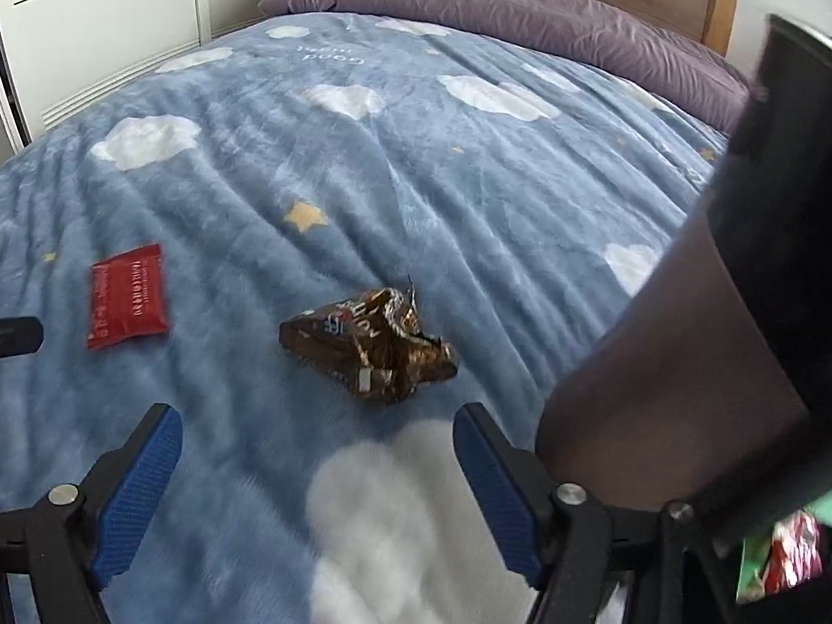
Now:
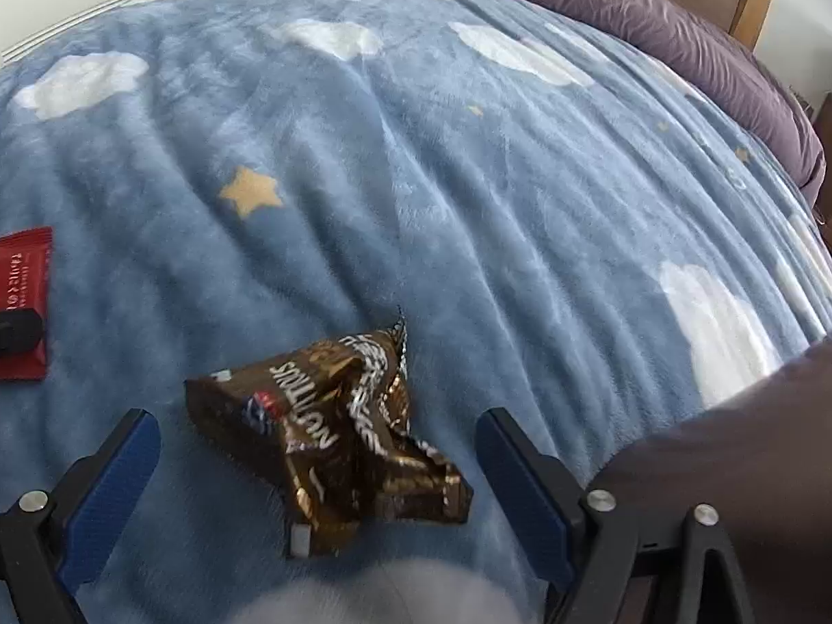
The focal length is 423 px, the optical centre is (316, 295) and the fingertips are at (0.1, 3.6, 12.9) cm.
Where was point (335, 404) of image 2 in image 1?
[376, 316]
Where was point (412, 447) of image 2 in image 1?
[421, 336]
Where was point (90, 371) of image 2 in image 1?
[208, 329]
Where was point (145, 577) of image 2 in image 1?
[258, 449]
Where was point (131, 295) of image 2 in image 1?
[232, 282]
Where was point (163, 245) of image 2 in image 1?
[251, 251]
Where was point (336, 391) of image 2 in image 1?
[376, 308]
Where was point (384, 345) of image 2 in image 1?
[400, 290]
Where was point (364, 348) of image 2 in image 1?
[390, 290]
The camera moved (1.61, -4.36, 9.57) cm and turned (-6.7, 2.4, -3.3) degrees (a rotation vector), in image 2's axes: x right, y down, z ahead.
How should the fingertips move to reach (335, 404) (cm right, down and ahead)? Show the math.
Match in image 1: (376, 316)
Lens distortion: small
Without the rotation = (376, 316) rotated by (6.7, -2.4, 3.3) degrees = (358, 269)
Shift in y = 269 − 404 = -135 px
Pixels from centre = 269 − 295 = -26 px
Depth = (focal length × move down − pixels from centre × move ahead) / shift = (423 × (-4.36) − (-26) × 9.57) / (-135) = (-1844.28 − (-248.82)) / (-135) = -1595.46 / (-135) = 11.8 cm
Right of the camera = (x − centre x) × depth / focal length = (335 − 316) × 11.8 / 423 = 0.5 cm
Down from the camera = (y − centre y) × depth / focal length = (404 − 295) × 11.8 / 423 = 3.0 cm
Offset = (right, down, depth) − fingertips = (0.5, 3.0, 11.8) − (0.1, 3.6, 12.9) = (0.4, -0.6, -1.1) cm
Would closing now pinch that exact spot? yes
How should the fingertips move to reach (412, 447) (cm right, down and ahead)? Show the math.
Match in image 1: (421, 336)
Lens distortion: small
Without the rotation = (421, 336) rotated by (6.7, -2.4, 3.3) degrees = (401, 292)
Shift in y = 292 − 447 = -155 px
Pixels from centre = 292 − 295 = -3 px
Depth = (focal length × move down − pixels from centre × move ahead) / shift = (423 × (-4.36) − (-3) × 9.57) / (-155) = (-1844.28 − (-28.71)) / (-155) = -1815.57 / (-155) = 11.7 cm
Right of the camera ≈ 2.8 cm
Down from the camera ≈ 4.5 cm
Offset = (right, down, depth) − fingertips = (2.8, 4.5, 11.7) − (0.1, 3.6, 12.9) = (2.7, 0.9, -1.2) cm
Would closing now pinch that exact spot? maybe
